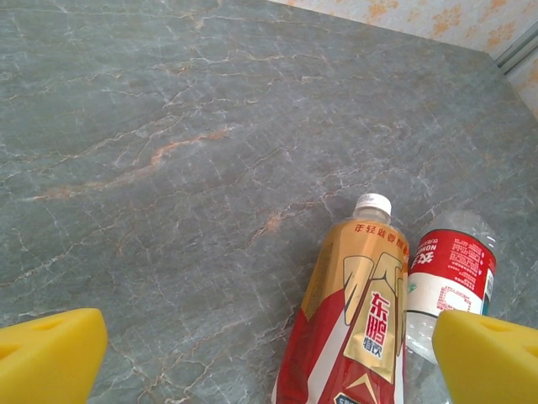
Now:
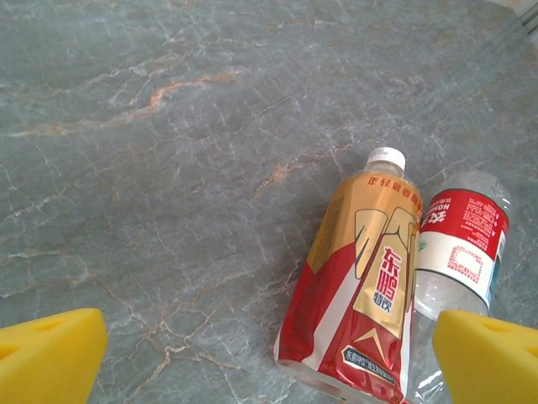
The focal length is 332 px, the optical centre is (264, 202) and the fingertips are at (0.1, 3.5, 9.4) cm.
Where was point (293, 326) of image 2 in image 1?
[289, 374]
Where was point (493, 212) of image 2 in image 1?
[479, 251]
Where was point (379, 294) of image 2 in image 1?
[369, 339]
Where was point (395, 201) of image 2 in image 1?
[381, 247]
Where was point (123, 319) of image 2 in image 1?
[126, 372]
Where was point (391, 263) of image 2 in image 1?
[379, 307]
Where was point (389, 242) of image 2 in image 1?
[377, 287]
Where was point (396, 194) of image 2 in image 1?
[381, 239]
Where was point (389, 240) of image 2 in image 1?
[377, 285]
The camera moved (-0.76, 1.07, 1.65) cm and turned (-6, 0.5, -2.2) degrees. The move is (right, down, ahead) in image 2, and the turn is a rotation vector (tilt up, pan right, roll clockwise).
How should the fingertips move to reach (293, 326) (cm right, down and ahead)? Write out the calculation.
In image 1: (289, 374)
Lens distortion: small
With the camera's turn undone = (289, 374) rotated by (6, -0.5, 2.2) degrees = (279, 333)
Disparity in x = 279 − 293 = -14 px
Pixels from centre = 279 − 264 = 15 px
Depth = (focal length × move right − pixels from centre × move ahead) / disparity = (332 × (-0.76) − 15 × 1.65) / (-14) = (-252.32 − 24.75) / (-14) = -277.07 / (-14) = 19.8 cm
Right of the camera = (x − centre x) × depth / focal length = (293 − 264) × 19.8 / 332 = 1.7 cm
Down from the camera = (y − centre y) × depth / focal length = (326 − 202) × 19.8 / 332 = 7.4 cm
From the fingertips = (right, down, depth) − fingertips = (1.7, 7.4, 19.8) − (0.1, 3.5, 9.4) = (1.6, 3.9, 10.4) cm
Would closing now pinch that exact spot? no
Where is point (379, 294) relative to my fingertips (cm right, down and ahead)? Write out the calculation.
In image 1: (369, 339)
Lens distortion: small
With the camera's turn undone = (369, 339) rotated by (6, -0.5, 2.2) degrees = (358, 303)
Disparity in x = 358 − 379 = -21 px
Pixels from centre = 358 − 264 = 94 px
Depth = (focal length × move right − pixels from centre × move ahead) / disparity = (332 × (-0.76) − 94 × 1.65) / (-21) = (-252.32 − 155.1) / (-21) = -407.42 / (-21) = 19.4 cm
Right of the camera = (x − centre x) × depth / focal length = (379 − 264) × 19.4 / 332 = 6.7 cm
Down from the camera = (y − centre y) × depth / focal length = (294 − 202) × 19.4 / 332 = 5.4 cm
From the fingertips = (right, down, depth) − fingertips = (6.7, 5.4, 19.4) − (0.1, 3.5, 9.4) = (6.6, 1.9, 10.0) cm
Would closing now pinch that exact spot? no
